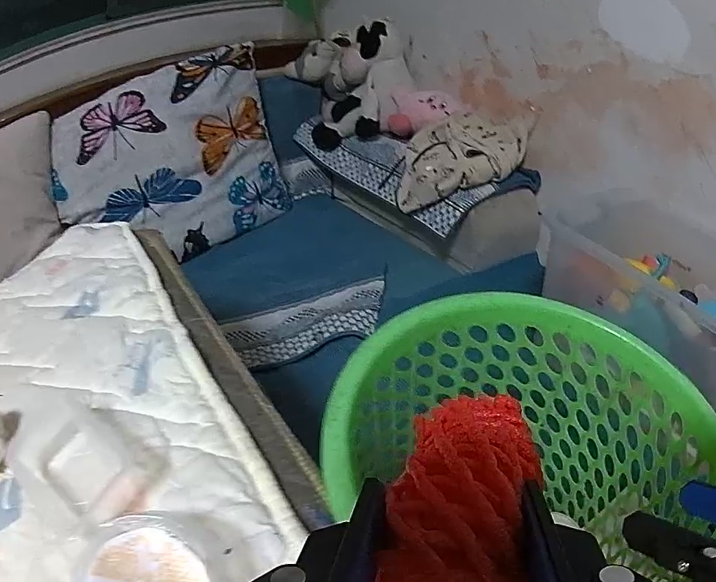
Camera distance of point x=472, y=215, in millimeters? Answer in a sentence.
The distance from the camera to point x=472, y=215 is 880 mm.
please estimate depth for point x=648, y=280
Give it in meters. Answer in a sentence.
Point x=648, y=280 has a depth from the camera of 0.48 m.
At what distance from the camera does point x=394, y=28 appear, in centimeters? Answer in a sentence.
The camera is separated from point x=394, y=28 by 109 cm.
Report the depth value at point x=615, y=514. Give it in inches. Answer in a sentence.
The distance from the camera to point x=615, y=514 is 12 in.
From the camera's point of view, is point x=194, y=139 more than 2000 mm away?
no
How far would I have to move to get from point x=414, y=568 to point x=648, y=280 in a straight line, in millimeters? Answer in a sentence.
Going straight from point x=414, y=568 to point x=648, y=280 covers 523 mm.
